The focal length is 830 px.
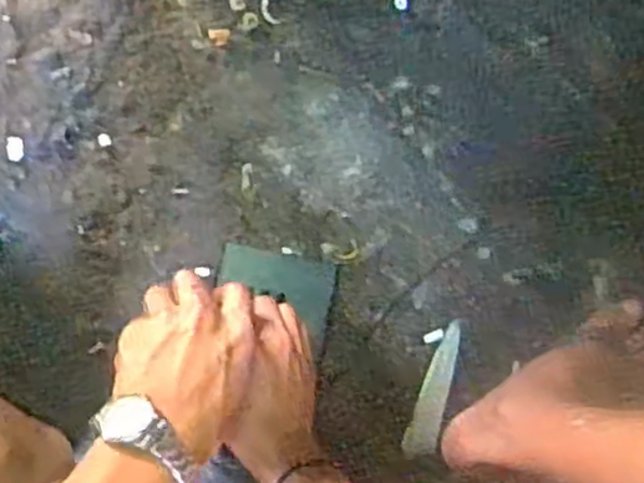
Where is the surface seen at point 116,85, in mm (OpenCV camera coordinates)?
(-196, -147, 793)

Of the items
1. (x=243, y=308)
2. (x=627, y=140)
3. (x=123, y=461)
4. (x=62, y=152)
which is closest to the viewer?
(x=123, y=461)

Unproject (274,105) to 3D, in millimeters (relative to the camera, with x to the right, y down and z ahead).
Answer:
(-47, -131, 820)

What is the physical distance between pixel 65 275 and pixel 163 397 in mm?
347

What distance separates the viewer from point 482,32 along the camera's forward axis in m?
0.867

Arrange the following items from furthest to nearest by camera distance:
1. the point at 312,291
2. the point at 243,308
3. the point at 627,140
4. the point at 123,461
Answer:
the point at 627,140 > the point at 312,291 > the point at 243,308 > the point at 123,461

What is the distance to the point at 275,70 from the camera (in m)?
0.826

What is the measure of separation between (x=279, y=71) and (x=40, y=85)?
8.99 inches

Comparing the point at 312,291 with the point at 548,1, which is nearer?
the point at 312,291

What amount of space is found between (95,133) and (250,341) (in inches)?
14.56

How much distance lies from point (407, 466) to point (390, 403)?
0.210 ft

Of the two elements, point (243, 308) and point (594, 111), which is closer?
point (243, 308)

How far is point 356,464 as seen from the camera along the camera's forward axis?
80.0cm

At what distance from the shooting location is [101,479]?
16.84 inches

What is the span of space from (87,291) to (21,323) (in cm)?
7.0

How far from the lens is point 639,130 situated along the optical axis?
2.793 feet

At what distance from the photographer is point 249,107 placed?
81.2 cm

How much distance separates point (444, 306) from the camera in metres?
0.836

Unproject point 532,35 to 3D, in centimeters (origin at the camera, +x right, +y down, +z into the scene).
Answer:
(21.2, -20.6, 87.6)

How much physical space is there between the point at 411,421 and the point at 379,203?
0.218 meters

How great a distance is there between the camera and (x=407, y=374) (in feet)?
2.676

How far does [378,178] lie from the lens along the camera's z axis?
83.1cm
